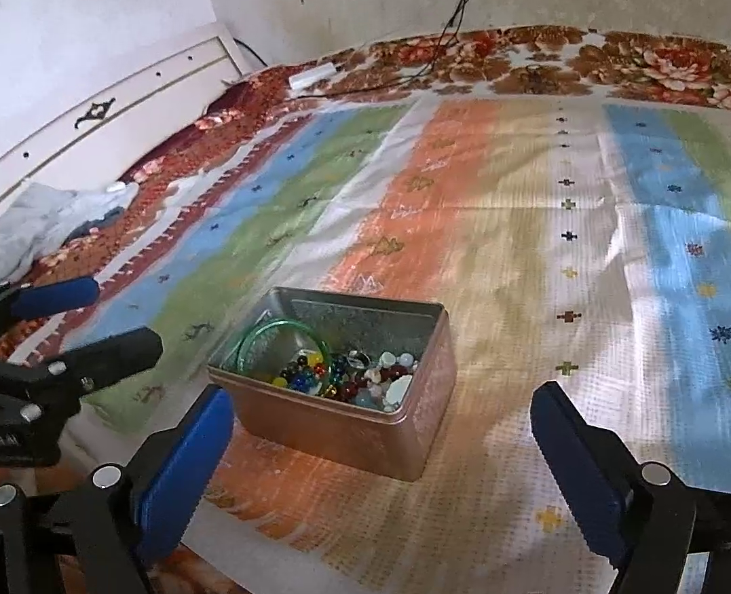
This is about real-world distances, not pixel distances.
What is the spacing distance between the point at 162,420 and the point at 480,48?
1.07m

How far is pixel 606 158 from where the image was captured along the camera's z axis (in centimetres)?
47.0

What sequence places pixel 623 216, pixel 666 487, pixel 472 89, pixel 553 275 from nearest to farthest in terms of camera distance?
pixel 666 487 < pixel 553 275 < pixel 623 216 < pixel 472 89

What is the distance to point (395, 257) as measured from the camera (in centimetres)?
42.1

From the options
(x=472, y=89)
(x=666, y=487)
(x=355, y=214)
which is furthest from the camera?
(x=472, y=89)

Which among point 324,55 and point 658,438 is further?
point 324,55

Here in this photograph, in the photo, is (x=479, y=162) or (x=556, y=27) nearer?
(x=479, y=162)

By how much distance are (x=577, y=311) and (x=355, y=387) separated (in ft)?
0.60

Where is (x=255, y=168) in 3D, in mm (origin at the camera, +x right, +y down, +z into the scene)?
(-202, -232, 716)

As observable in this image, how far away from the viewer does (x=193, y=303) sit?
43.0cm

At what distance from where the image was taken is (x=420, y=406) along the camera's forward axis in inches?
8.74

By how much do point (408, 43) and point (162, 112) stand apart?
74.0 centimetres

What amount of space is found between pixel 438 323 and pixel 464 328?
0.09m

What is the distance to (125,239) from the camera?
0.62m

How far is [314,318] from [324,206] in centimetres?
25.4

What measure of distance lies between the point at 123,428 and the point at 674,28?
52.79 inches

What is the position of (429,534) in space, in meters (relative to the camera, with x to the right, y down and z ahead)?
(0.033, 0.130, 0.199)

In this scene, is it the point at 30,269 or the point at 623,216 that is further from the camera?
the point at 30,269

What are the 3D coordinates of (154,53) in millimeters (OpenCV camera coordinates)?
(-655, -728, 993)

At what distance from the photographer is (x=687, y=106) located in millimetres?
571

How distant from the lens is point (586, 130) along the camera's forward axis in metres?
0.55

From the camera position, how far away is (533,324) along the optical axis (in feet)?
1.01

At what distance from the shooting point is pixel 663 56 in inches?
26.13
